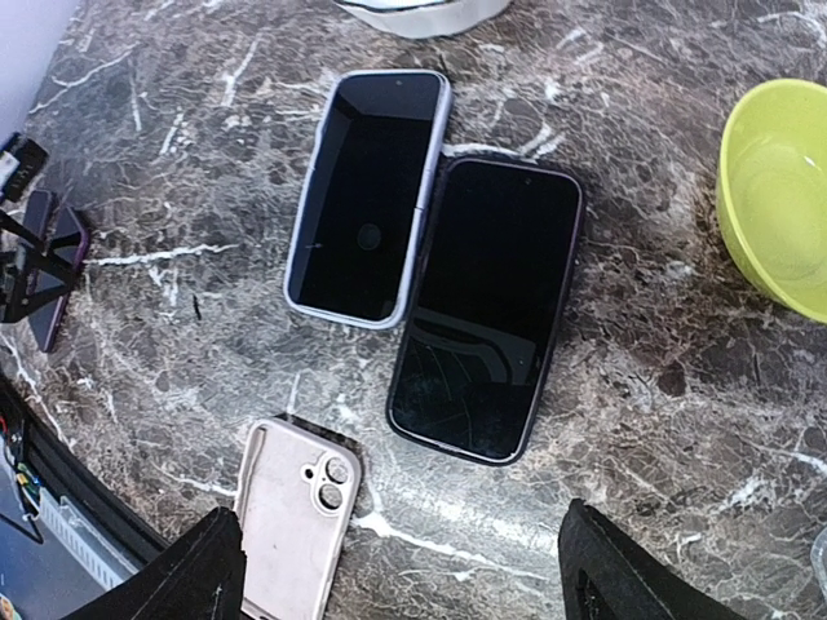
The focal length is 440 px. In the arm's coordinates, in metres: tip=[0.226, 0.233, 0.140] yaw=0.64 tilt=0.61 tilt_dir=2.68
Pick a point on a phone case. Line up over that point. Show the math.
Phone case: pixel (293, 528)
Going straight down, the gripper lands at: (478, 437)
Gap right in the picture ~ -0.115 m
Gap up in the picture ~ -0.071 m
Picture right, in the arm's axes = (cos(yaw), sin(yaw)) = (cos(0.64), sin(0.64)) = (0.802, 0.597)
Picture up, in the arm's axes = (-sin(yaw), cos(yaw)) = (-0.597, 0.802)
Move = gap right * picture right + gap up * picture up = -0.115 * (0.802, 0.597) + (-0.071) * (-0.597, 0.802) = (-0.050, -0.126) m
Goal = tip + move = (0.226, 0.233) + (-0.050, -0.126) = (0.176, 0.107) m
Length of the move = sqrt((-0.050)**2 + (-0.126)**2) = 0.136 m
Lined up before moving (within 0.02 m)? 0.136 >= 0.02, so no
